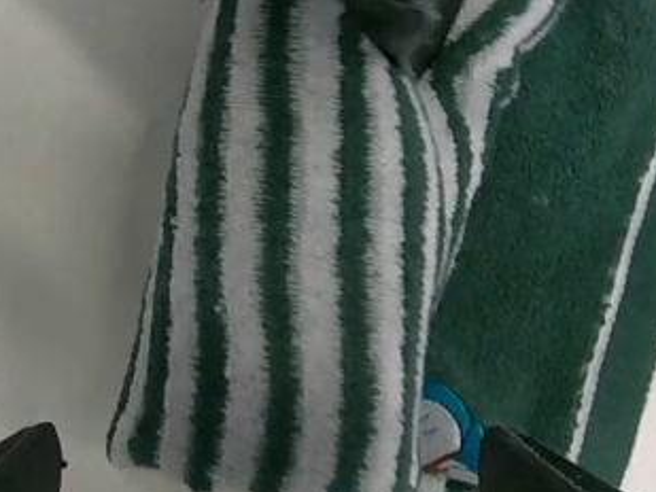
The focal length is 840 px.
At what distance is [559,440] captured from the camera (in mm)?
248

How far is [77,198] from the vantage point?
24.2 cm

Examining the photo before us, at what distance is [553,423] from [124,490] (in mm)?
132

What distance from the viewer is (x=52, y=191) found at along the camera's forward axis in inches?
9.43

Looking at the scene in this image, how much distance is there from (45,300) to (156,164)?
5.1 centimetres

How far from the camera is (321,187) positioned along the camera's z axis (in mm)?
187

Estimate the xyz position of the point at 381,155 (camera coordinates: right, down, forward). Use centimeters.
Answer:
(1.1, -1.9, 18.9)

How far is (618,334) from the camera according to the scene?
260mm

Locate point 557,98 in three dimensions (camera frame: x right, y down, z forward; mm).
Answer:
(68, -43, 260)

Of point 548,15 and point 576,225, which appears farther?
point 576,225

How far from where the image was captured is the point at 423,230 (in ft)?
0.635

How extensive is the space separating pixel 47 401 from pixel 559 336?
154mm

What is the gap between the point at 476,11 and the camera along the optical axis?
21.3cm

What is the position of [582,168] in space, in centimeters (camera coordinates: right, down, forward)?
(7.6, -2.3, 26.1)

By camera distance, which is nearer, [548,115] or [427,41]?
[427,41]

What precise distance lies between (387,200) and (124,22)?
0.343 feet

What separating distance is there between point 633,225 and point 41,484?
19.8 cm

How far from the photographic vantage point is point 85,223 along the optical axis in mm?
243

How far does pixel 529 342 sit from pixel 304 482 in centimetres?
9.2

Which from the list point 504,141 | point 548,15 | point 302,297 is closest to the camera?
point 302,297

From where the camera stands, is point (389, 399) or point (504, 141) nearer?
point (389, 399)

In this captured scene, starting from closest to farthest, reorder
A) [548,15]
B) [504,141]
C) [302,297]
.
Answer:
[302,297] < [548,15] < [504,141]

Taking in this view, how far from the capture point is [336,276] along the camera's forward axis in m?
0.188
